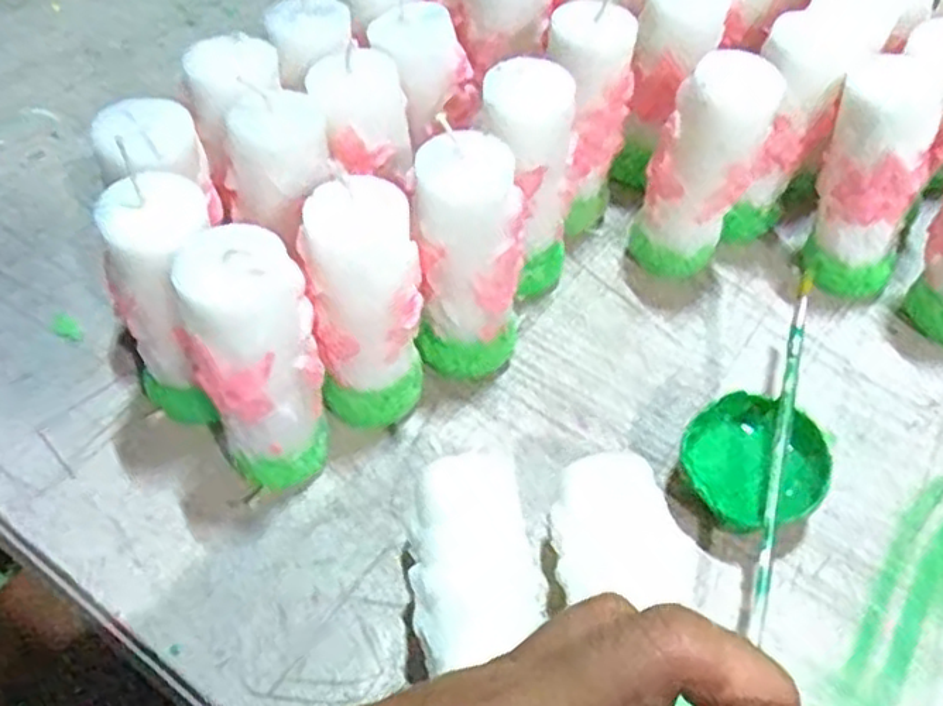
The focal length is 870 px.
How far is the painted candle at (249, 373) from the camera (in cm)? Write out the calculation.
Opposite edges: (228, 223), (278, 490)
Physical size: about 9.8 cm
Apparent size = sqrt((278 - 228)^2 + (490 - 223)^2) = 272 px
Depth = focal length * physical size / apparent size = 870 * 9.8 / 272 = 31.3 cm
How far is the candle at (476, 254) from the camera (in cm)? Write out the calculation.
Opposite edges: (467, 130), (467, 378)
Physical size: about 10.0 cm
Apparent size = 378 - 130 = 248 px
Depth = focal length * physical size / apparent size = 870 * 10.0 / 248 = 35.1 cm
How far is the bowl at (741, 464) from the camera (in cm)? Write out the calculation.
Opposite edges: (678, 461), (832, 461)
Physical size: about 6.0 cm
Apparent size = 832 - 678 = 154 px
Depth = focal length * physical size / apparent size = 870 * 6.0 / 154 = 33.9 cm
